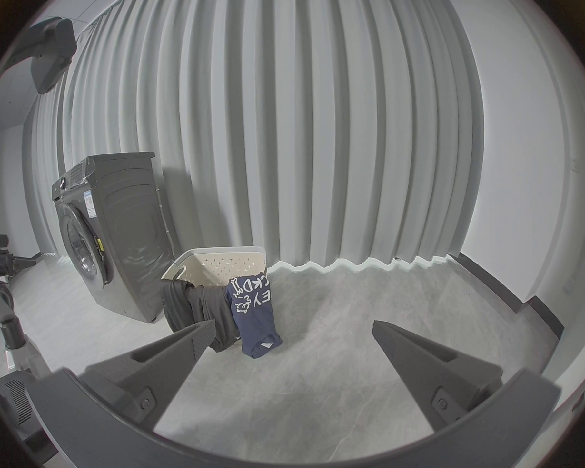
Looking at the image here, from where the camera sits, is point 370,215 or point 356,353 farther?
point 370,215

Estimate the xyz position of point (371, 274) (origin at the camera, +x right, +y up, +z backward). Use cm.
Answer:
(53.4, -27.4, -106.3)

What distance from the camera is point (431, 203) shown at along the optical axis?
3.183 ft

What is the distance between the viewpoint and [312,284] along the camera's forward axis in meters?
1.004

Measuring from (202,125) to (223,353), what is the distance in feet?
3.893

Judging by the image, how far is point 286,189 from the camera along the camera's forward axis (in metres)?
0.966

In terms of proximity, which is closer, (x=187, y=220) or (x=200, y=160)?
(x=200, y=160)

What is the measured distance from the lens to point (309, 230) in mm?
1080

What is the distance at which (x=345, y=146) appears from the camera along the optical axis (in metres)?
0.879

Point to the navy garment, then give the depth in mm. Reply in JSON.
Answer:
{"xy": [255, 310], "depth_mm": 471}

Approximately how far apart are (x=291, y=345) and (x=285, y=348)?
0.029 meters

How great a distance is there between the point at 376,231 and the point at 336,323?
0.679 m

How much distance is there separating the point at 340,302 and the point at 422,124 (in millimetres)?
1182

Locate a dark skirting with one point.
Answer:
(508, 294)

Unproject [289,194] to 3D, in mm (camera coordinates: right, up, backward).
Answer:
(-17, 233, -965)

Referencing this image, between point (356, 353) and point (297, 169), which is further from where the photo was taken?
point (297, 169)

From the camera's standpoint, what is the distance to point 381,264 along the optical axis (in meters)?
1.145

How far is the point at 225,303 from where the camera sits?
0.475 metres

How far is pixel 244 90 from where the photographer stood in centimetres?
74.0
